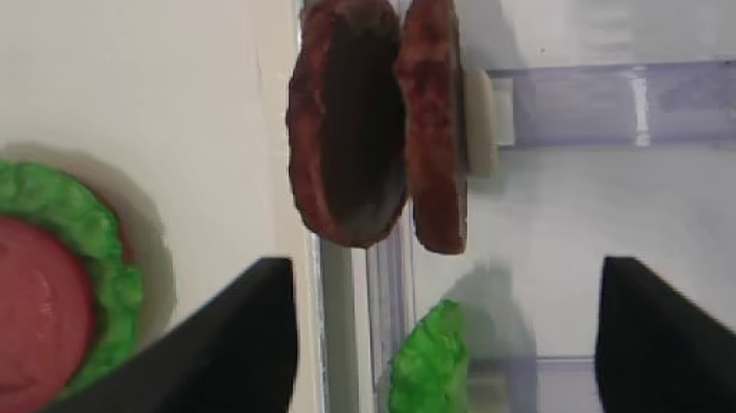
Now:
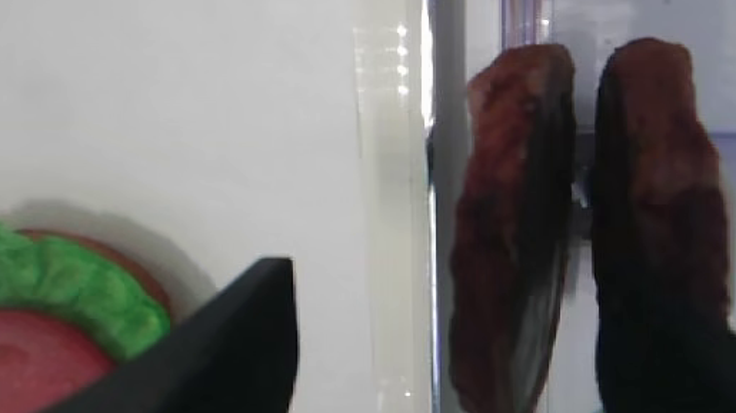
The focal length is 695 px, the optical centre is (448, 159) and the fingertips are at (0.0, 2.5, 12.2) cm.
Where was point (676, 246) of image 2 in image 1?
[417, 95]
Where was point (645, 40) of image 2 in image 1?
out of view
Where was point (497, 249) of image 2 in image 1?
[312, 105]
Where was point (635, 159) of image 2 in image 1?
[401, 50]
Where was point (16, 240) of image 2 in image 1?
out of view
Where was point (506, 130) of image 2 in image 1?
[317, 33]
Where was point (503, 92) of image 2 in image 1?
[318, 12]
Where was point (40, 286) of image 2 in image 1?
[17, 198]
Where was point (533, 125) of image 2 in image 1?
[337, 30]
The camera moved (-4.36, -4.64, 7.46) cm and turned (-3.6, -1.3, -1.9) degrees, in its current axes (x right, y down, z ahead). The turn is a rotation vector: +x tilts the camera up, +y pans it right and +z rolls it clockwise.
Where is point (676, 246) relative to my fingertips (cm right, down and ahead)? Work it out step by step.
In image 1: (417, 95)
Lens distortion: small
Without the rotation = (417, 95) rotated by (3.6, 1.3, 1.9) degrees = (435, 50)
Parallax in x = 435 - 676 = -241 px
Pixels from centre = 435 - 448 = -13 px
Depth = (focal length * move right - pixels from centre * move ahead) / parallax = (695 * (-4.36) - (-13) * 7.46) / (-241) = (-3030.2 - (-96.98)) / (-241) = -2933.22 / (-241) = 12.2 cm
Right of the camera = (x - centre x) * depth / focal length = (676 - 448) * 12.2 / 695 = 4.0 cm
Down from the camera = (y - centre y) * depth / focal length = (246 - 159) * 12.2 / 695 = 1.5 cm
From the fingertips = (right, down, depth) - fingertips = (4.0, 1.5, 12.2) - (0.0, 2.5, 12.2) = (4.0, -1.0, 0.0) cm
Between the fingers? maybe
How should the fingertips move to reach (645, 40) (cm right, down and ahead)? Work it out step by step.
In image 1: out of view, so can't triangulate
Depth by eye ~ 16.0 cm
Right of the camera = (x - centre x) * depth / focal length = (645 - 448) * 16.0 / 695 = 4.5 cm
Down from the camera = (y - centre y) * depth / focal length = (40 - 159) * 16.0 / 695 = -2.7 cm
From the fingertips = (right, down, depth) - fingertips = (4.5, -2.7, 16.0) - (0.0, 2.5, 12.2) = (4.5, -5.2, 3.8) cm
Between the fingers? no
